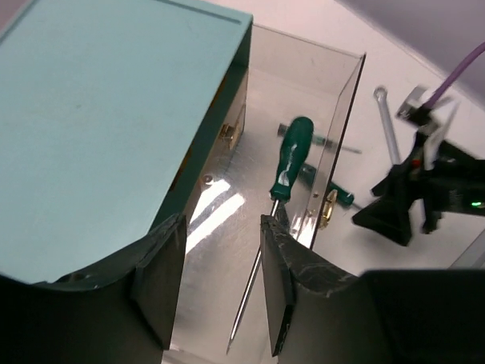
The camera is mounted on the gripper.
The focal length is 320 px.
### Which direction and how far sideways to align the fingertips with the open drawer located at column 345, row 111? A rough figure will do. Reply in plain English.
11 cm right, more or less.

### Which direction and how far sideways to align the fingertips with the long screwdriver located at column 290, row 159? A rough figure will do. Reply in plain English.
6 cm right, more or less.

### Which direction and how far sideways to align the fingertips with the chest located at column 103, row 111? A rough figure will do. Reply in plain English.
11 cm left, more or less.

